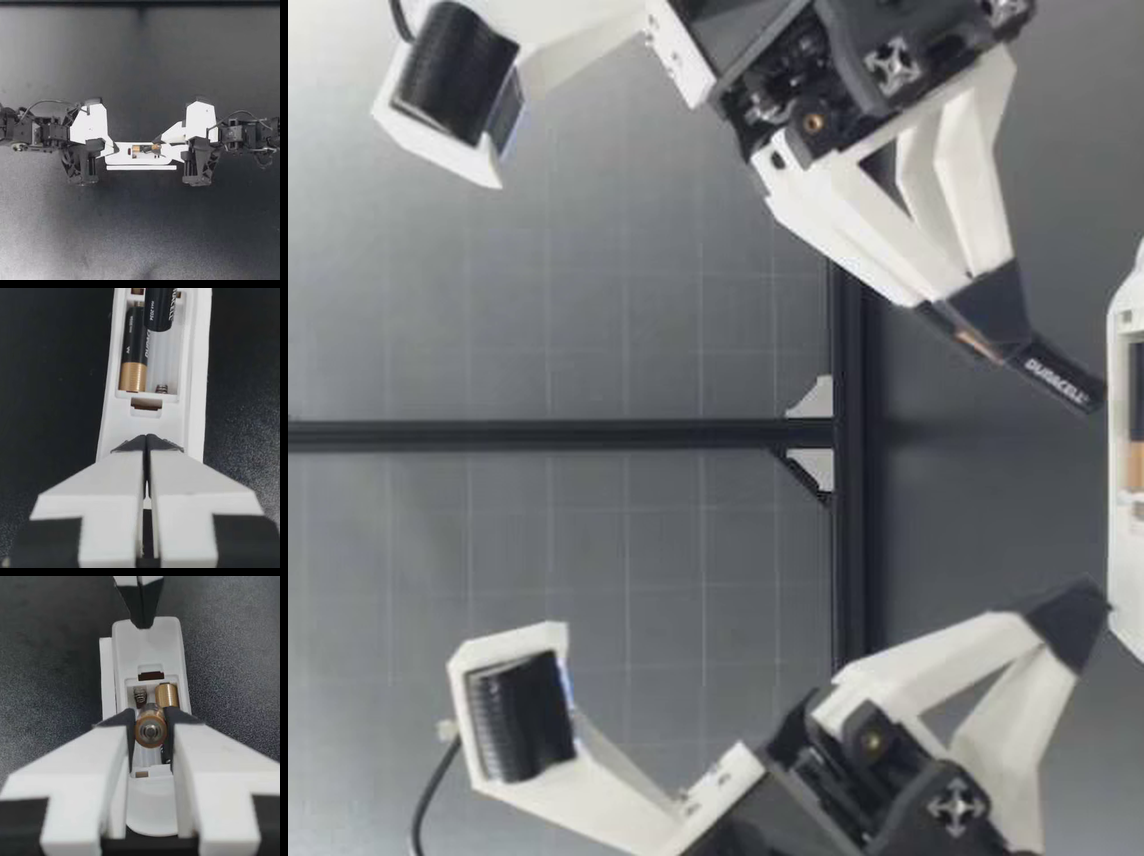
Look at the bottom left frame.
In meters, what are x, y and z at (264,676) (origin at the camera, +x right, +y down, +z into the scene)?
(0.085, -0.027, 0.252)

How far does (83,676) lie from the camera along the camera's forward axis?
0.846 feet

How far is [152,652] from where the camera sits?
23.2 cm

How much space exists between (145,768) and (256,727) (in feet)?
0.268

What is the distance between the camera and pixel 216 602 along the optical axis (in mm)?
282

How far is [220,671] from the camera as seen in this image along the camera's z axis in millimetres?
255

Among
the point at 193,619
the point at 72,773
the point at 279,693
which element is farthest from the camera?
the point at 193,619

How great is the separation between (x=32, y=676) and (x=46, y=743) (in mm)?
53

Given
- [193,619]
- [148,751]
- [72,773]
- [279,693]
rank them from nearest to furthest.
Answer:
[72,773] < [148,751] < [279,693] < [193,619]

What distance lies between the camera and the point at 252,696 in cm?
24.6

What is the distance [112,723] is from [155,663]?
12.9cm

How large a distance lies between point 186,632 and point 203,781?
219mm

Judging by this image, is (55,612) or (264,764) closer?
(264,764)

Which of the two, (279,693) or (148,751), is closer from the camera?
(148,751)

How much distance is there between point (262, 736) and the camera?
0.233 metres

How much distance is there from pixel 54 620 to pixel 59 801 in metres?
0.240

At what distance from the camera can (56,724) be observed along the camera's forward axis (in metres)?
0.242

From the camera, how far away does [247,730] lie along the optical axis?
0.236 m

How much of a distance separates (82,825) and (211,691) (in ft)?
0.664

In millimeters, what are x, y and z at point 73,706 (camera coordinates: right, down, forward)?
(-44, -6, 248)

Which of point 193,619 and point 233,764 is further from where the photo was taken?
point 193,619

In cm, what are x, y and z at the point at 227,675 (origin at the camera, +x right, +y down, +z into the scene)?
(6.0, -2.8, 25.4)

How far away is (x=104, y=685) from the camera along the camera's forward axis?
9.95 inches
